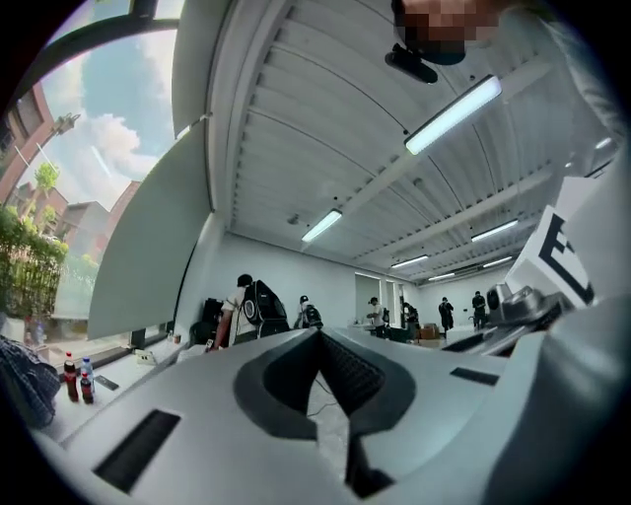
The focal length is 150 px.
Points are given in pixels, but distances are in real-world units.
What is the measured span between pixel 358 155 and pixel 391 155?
0.428 metres

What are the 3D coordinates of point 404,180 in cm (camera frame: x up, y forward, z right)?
(108.7, 185.9, 131.0)

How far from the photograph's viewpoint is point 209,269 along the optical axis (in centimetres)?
248.7

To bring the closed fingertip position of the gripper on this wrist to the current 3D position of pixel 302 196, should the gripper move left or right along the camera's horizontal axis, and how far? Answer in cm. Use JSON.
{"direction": "left", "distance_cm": 23.6}

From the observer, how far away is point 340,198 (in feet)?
7.824

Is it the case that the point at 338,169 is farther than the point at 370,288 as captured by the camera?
No

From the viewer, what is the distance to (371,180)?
1949mm

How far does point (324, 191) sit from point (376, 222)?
1.297 meters

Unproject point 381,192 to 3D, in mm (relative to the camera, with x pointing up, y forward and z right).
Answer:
(990, 2156, 1044)

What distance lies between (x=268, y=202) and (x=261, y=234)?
120.5cm

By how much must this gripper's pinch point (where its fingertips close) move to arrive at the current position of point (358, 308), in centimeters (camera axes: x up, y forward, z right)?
(-168.4, 443.6, 137.5)

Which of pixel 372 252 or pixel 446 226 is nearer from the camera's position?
pixel 446 226

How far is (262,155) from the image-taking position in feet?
5.572

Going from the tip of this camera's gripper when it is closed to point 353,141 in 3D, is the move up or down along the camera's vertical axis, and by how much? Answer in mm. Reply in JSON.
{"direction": "up", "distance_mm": 1378}

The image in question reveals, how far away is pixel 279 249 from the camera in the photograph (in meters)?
3.882

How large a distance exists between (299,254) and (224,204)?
7.613ft

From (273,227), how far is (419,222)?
3225 millimetres

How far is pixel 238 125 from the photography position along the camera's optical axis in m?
1.168

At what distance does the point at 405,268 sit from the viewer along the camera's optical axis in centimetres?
516.4

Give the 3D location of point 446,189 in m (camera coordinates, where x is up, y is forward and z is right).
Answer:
(1.041, 1.808, 2.089)

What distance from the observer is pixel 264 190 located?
2318mm

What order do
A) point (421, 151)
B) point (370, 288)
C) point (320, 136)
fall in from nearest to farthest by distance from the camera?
1. point (421, 151)
2. point (320, 136)
3. point (370, 288)

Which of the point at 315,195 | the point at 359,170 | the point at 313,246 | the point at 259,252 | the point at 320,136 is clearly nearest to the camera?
the point at 320,136

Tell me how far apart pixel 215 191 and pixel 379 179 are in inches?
94.12

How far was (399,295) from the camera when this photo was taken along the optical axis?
210.78 inches

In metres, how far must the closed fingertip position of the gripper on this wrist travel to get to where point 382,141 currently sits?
2.034

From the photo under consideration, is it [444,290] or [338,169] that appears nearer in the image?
[338,169]
